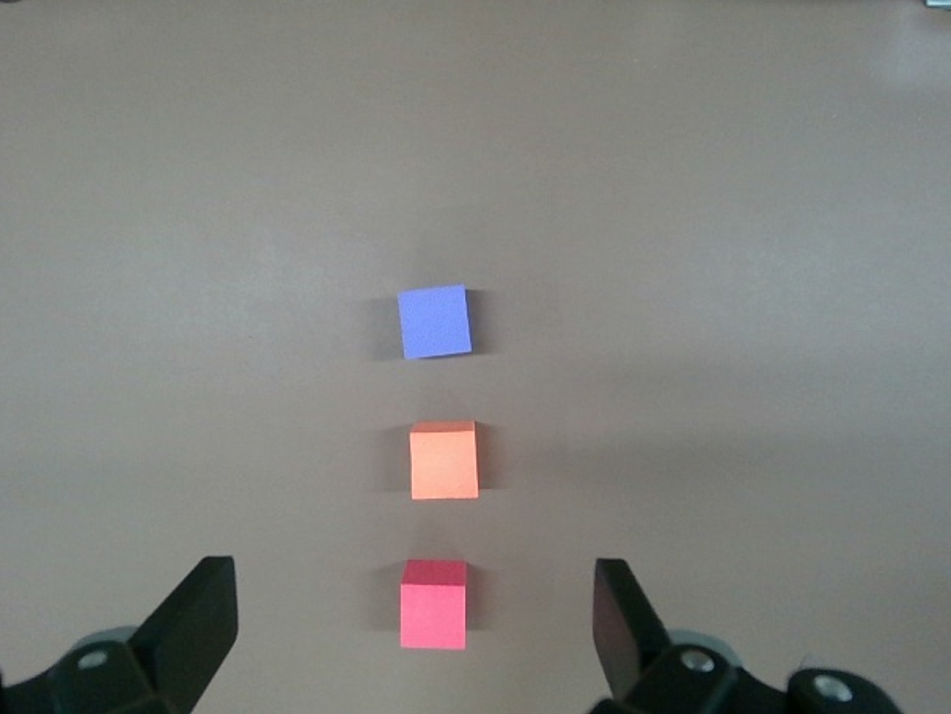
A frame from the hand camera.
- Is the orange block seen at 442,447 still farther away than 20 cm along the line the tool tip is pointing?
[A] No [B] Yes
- [B] Yes
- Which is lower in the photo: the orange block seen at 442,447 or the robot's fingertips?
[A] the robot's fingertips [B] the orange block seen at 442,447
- [A] the robot's fingertips
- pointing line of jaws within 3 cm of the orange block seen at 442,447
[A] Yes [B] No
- [B] No
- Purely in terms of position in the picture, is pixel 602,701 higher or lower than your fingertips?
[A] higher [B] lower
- [B] lower
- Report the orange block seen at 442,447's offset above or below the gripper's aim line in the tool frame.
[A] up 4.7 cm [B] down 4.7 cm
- [B] down 4.7 cm
